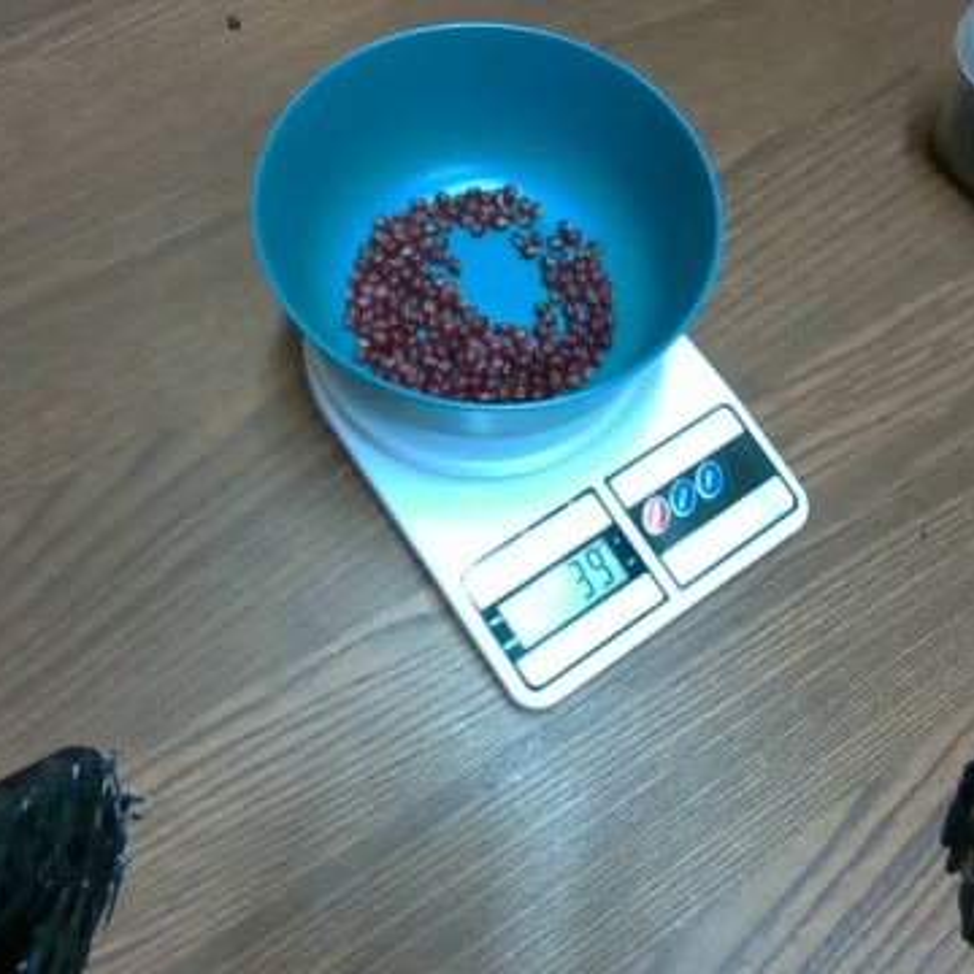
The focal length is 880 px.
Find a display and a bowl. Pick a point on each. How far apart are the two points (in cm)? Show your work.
Display: at (585, 577), depth ≈ 35.2 cm
Bowl: at (466, 106), depth ≈ 36.1 cm
Difference across the image ≈ 19.9 cm
Depth difference = 36.1 - 35.2 = 0.9 cm
Straight-line distance = √(difference across the image² + depth difference²) = √(19.9² + 0.9²) = 19.9 cm
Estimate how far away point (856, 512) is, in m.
0.394
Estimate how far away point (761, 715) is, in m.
0.357
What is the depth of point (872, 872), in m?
0.340
